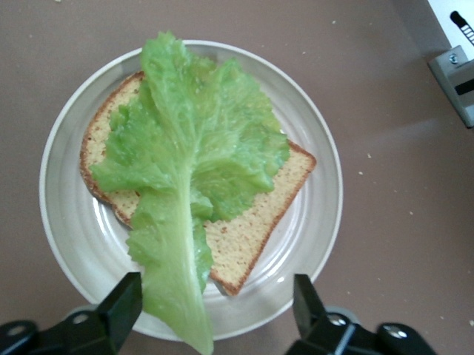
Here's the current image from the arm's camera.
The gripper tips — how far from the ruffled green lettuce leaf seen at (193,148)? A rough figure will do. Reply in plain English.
The separation between the fingertips and the ruffled green lettuce leaf seen at (193,148) measures 0.08 meters.

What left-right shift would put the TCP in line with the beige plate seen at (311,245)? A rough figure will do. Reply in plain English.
The lateral move that lines the hand up with the beige plate seen at (311,245) is 0.07 meters right.

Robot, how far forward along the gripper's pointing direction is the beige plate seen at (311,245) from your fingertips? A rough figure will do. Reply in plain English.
Only counting the approach direction, the beige plate seen at (311,245) is forward of the fingertip plane by 0.05 meters.

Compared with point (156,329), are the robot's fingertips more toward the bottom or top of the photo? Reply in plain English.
The robot's fingertips are nearer the top of the photo than point (156,329).

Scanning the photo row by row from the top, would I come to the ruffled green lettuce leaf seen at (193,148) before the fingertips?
Yes.

